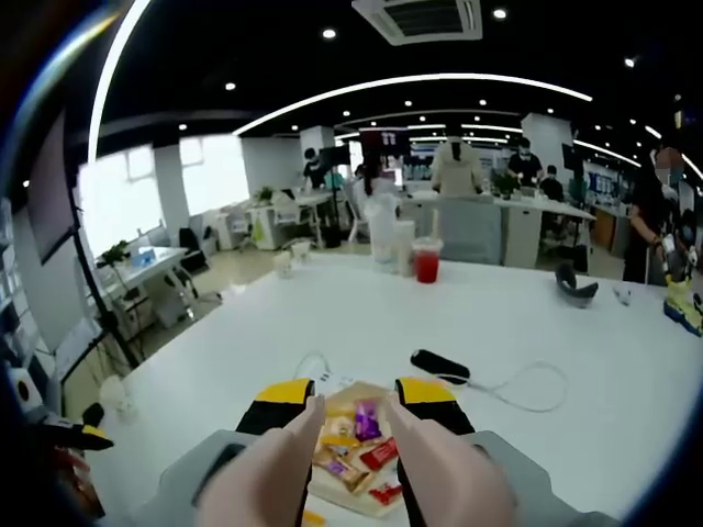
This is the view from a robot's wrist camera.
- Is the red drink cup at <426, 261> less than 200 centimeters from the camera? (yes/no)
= Yes.
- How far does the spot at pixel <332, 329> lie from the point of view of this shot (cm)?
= 53.6
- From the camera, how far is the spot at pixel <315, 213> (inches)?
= 137.8
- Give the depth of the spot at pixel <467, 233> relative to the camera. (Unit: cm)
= 118.3
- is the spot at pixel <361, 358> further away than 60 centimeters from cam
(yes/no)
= No.
